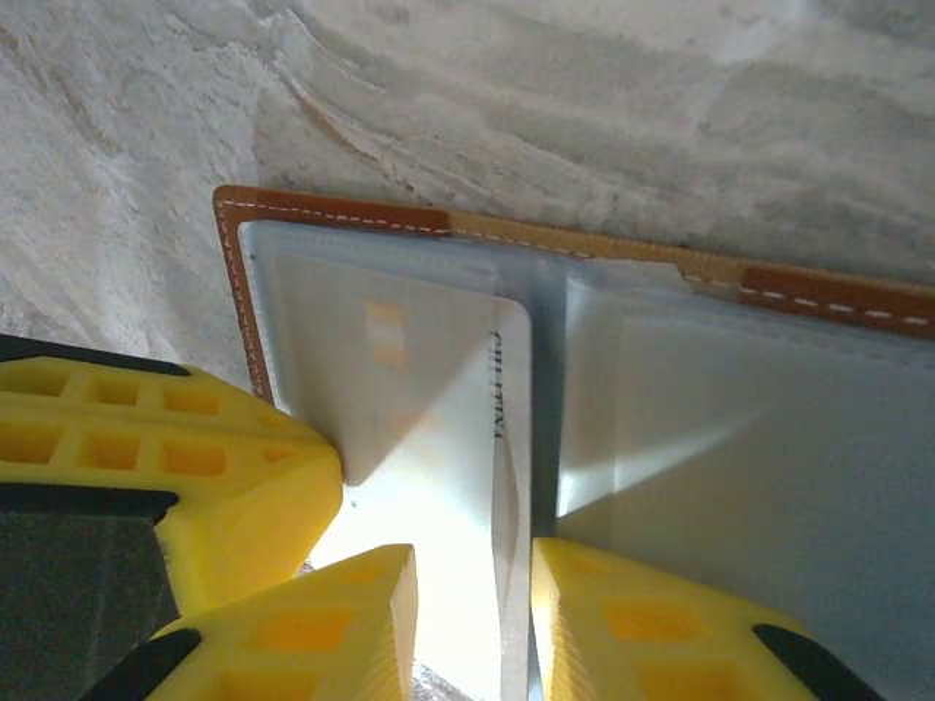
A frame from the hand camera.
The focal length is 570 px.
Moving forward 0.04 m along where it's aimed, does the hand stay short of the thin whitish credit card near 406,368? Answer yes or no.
no
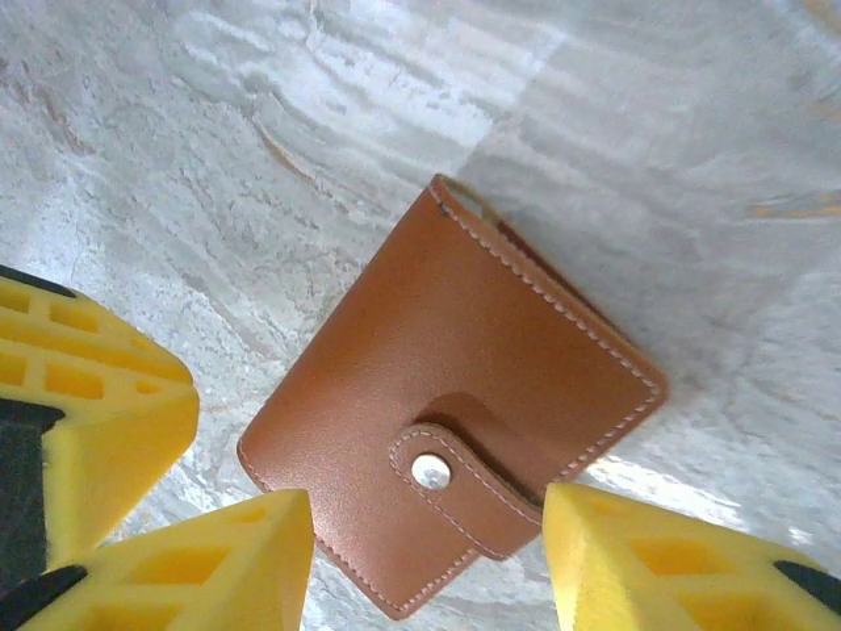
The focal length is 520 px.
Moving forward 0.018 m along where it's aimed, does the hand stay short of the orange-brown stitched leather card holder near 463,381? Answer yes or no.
yes
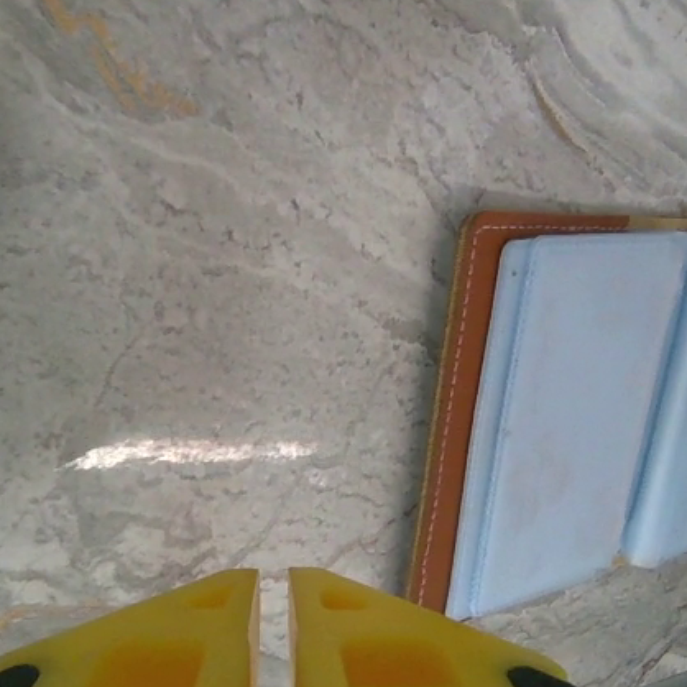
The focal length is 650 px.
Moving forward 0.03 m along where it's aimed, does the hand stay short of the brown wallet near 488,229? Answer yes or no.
yes
